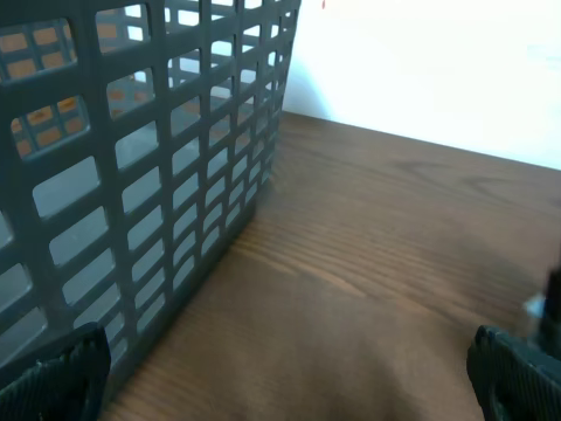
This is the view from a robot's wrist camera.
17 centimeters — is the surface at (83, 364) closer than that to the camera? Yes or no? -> yes
